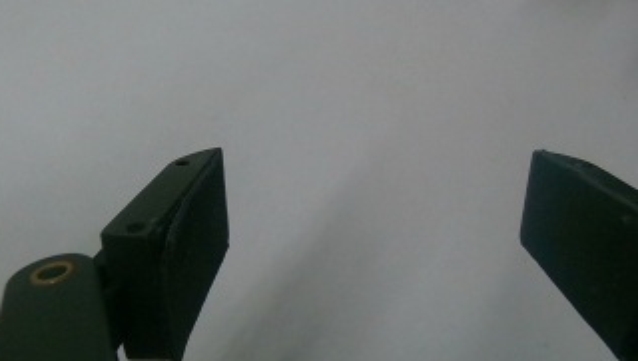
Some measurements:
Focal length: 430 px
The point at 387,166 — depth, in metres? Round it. 0.18m.
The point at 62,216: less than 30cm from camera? Yes.
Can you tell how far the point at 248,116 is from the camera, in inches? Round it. 7in.
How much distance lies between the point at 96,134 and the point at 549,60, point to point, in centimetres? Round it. 22cm.
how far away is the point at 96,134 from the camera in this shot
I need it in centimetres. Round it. 17cm.
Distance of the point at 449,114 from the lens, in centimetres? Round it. 19cm.
